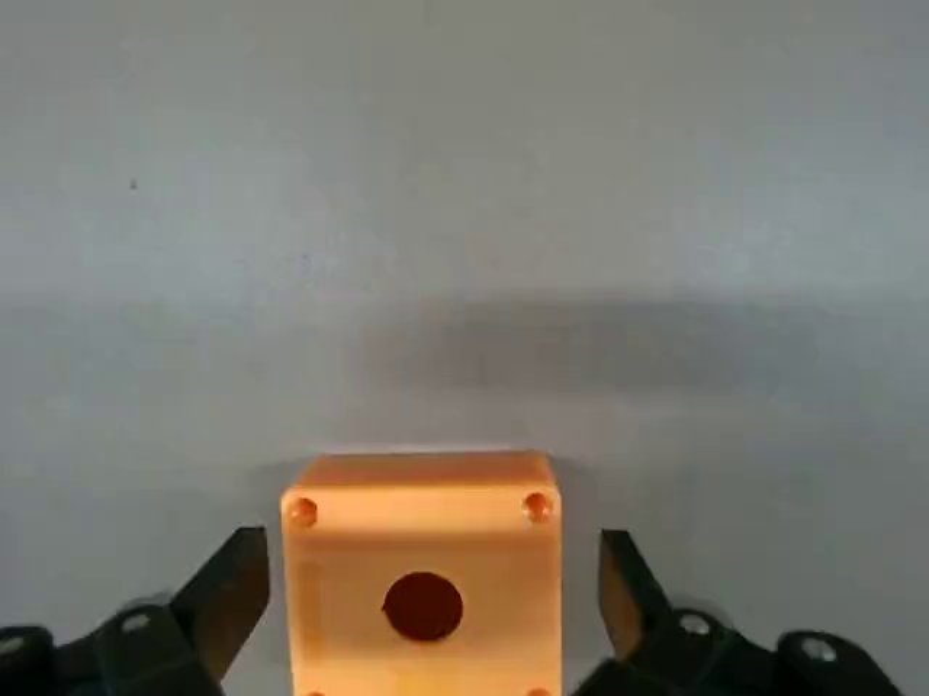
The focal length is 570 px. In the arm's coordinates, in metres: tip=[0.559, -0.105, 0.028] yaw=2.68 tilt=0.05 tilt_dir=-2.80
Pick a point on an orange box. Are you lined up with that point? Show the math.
Orange box: at (421, 573)
Spot straight below the gripper: (437, 538)
Offset right in the picture ≈ -0.004 m
Offset up in the picture ≈ -0.010 m
Picture right, in the arm's axes = (cos(yaw), sin(yaw)) = (cos(2.68), sin(2.68)) = (-0.895, 0.445)
Picture up, in the arm's axes = (-sin(yaw), cos(yaw)) = (-0.445, -0.895)
Move = offset right × picture right + offset up × picture up = -0.004 × (-0.895, 0.445) + (-0.010) × (-0.445, -0.895) = (0.008, 0.007) m
Target = tip + move = (0.559, -0.105) + (0.008, 0.007) = (0.567, -0.098) m
Distance to move = √(0.008² + 0.007²) = 0.011 m
Lined up (within 0.02 m)? 0.011 < 0.02, so yes
